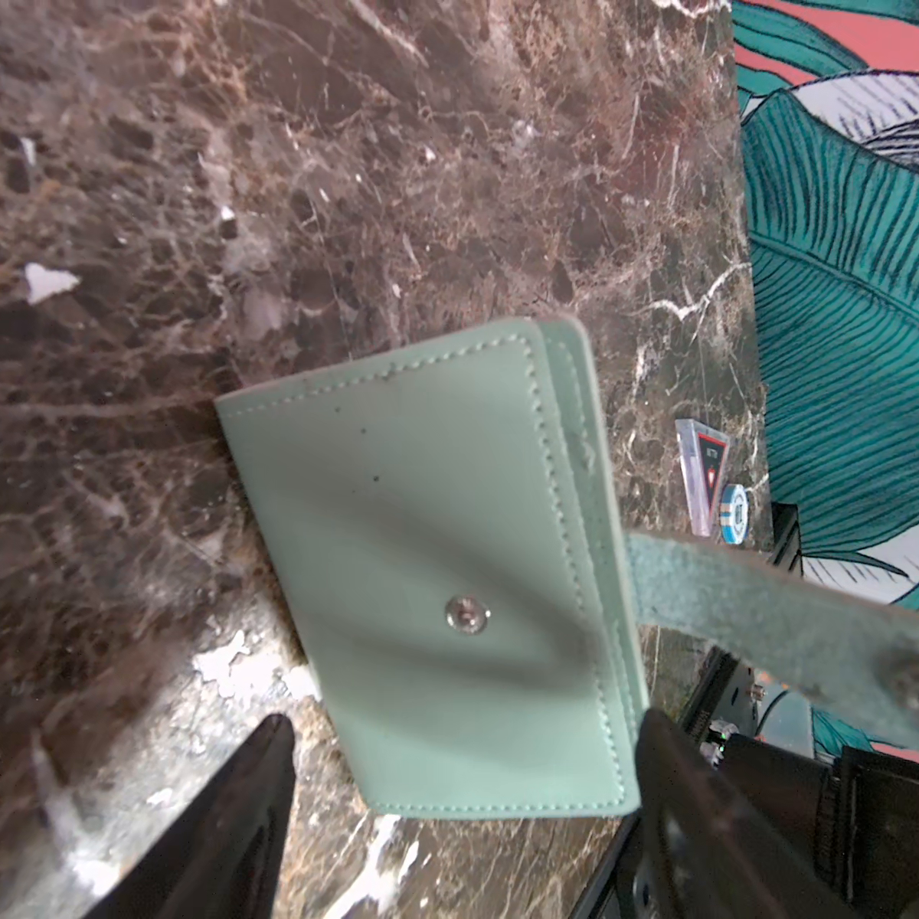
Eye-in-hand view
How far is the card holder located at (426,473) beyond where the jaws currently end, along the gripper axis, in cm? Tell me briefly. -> 2.6 centimetres ahead.
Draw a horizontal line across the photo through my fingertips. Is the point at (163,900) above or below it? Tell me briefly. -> In the photo, the point at (163,900) is below the fingertips.
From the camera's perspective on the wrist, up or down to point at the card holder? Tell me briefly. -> Up, as the camera sees it.
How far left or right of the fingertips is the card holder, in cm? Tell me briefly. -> Probably 0.5 centimetres to the left.
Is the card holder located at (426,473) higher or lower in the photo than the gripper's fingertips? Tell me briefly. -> In the photo, the card holder located at (426,473) appears higher than the gripper's fingertips.
